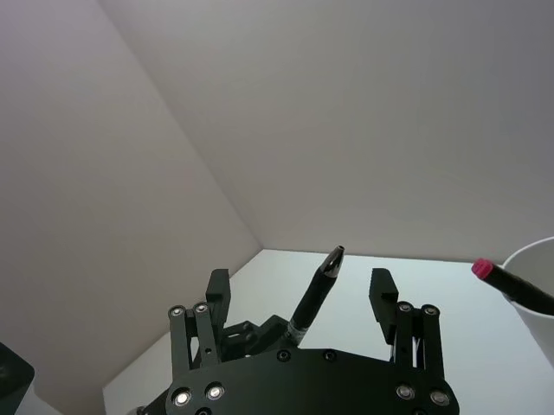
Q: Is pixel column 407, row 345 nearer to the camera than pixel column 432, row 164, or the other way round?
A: Pixel column 407, row 345 is closer to the camera.
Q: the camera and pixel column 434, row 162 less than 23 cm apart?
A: no
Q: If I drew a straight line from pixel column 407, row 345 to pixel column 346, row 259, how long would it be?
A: I'd say 52.4 cm.
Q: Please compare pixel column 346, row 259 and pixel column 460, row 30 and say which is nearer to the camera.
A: That's pixel column 460, row 30.
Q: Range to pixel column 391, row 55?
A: Estimated at 37.3 cm.
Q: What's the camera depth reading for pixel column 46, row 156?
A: 68.8 cm, roughly.
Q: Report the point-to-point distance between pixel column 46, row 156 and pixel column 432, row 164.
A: It comes to 71.9 cm.
